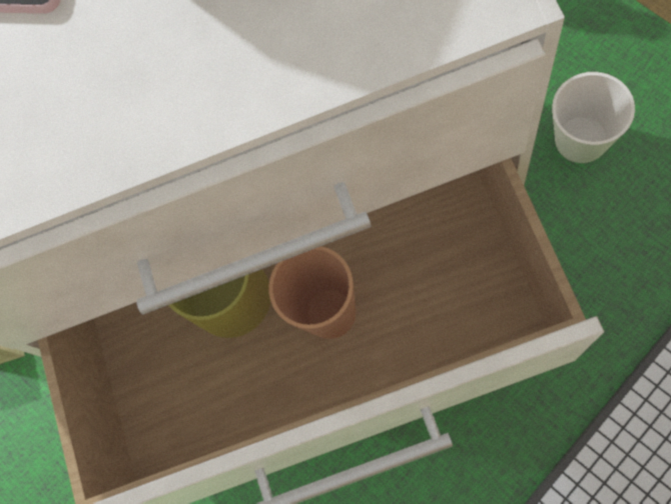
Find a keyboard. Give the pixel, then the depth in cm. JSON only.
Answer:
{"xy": [670, 420], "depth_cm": 83.6}

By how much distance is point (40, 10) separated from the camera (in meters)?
0.505

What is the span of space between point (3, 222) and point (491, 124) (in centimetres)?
31.5

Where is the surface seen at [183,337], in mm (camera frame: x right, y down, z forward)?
(-147, 82, 769)

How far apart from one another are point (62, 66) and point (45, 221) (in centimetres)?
10.1

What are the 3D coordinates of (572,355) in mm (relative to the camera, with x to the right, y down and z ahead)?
(195, 85, 662)

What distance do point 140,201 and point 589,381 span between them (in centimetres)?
58.1

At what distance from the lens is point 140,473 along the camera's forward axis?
739 millimetres

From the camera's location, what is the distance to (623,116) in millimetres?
884

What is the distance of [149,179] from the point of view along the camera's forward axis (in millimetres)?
467

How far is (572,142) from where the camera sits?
0.872 metres

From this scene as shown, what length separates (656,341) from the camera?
86.9cm

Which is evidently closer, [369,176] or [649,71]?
[369,176]

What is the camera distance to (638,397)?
2.768 feet

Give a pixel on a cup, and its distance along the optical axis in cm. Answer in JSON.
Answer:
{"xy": [590, 115], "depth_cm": 94.3}

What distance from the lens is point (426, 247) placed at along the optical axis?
75.9 centimetres

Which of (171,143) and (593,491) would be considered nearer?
(171,143)

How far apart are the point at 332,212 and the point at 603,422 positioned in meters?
0.438
